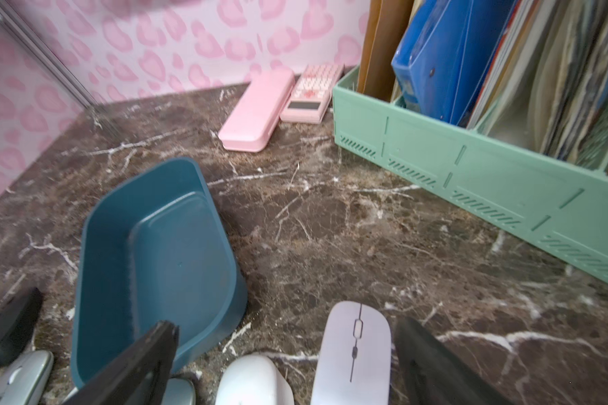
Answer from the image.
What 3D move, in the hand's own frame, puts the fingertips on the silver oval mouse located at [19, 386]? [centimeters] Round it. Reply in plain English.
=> Using the gripper's own axes, the move from the fingertips to the silver oval mouse located at [19, 386] is 29 cm left, 19 cm down and 7 cm forward.
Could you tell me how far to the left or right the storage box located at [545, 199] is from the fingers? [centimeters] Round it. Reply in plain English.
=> Taken left-right from the claw, the storage box located at [545, 199] is located 22 cm right.
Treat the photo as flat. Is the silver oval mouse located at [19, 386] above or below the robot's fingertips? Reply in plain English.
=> The silver oval mouse located at [19, 386] appears below the robot's fingertips in the photo.
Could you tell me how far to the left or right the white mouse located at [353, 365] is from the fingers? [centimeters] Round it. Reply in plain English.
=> Taken left-right from the claw, the white mouse located at [353, 365] is located 6 cm right.
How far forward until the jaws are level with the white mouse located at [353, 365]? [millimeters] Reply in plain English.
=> For the fingertips to be even with the white mouse located at [353, 365], the arm must advance 54 mm.
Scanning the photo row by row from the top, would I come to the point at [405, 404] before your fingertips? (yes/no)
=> No.
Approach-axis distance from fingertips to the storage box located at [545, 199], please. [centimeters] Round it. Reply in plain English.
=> Along the gripper's pointing direction, the storage box located at [545, 199] lies ahead of the fingertips by 11 cm.
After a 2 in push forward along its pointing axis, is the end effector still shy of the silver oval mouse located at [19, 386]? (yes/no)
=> yes
